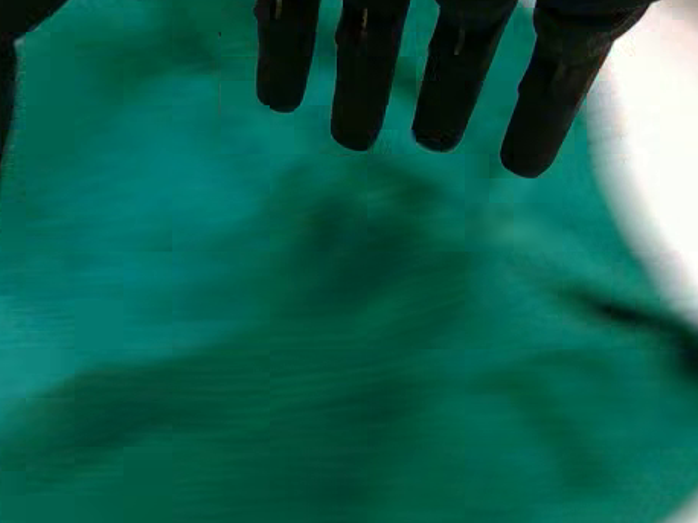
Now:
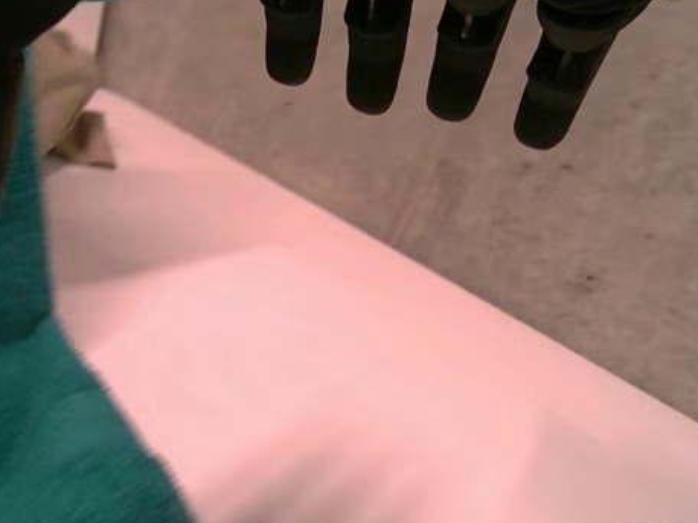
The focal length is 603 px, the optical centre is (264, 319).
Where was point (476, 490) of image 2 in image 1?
out of view
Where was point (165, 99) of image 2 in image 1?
out of view
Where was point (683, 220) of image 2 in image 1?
out of view
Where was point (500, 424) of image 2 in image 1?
out of view
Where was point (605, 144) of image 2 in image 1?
out of view
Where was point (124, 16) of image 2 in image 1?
out of view
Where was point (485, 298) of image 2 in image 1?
out of view
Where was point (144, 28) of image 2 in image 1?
out of view
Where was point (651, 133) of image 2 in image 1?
out of view
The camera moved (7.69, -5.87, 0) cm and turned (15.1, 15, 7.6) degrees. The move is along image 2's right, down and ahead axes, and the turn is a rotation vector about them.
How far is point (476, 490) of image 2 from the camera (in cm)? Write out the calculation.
Match in image 1: out of view, so can't triangulate
Estimated depth ≈ 38.8 cm
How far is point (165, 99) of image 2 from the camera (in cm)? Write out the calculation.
Match in image 1: out of view, so can't triangulate
Estimated depth ≈ 88.5 cm
